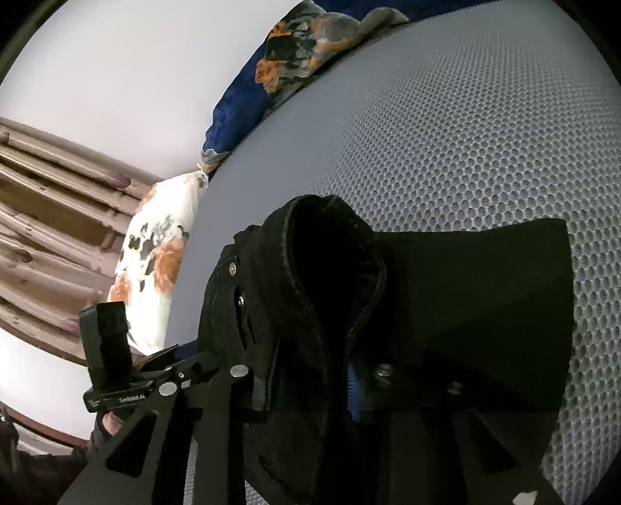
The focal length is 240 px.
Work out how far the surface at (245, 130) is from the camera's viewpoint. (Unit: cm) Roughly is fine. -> Approx. 48 centimeters
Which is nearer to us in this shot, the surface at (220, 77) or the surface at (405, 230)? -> The surface at (405, 230)
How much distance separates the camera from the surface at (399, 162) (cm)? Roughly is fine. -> Approx. 14 centimeters
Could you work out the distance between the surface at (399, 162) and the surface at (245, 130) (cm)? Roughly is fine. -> Approx. 47 centimeters
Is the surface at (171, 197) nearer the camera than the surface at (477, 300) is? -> Nope
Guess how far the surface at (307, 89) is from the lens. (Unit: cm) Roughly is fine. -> Approx. 33 centimeters
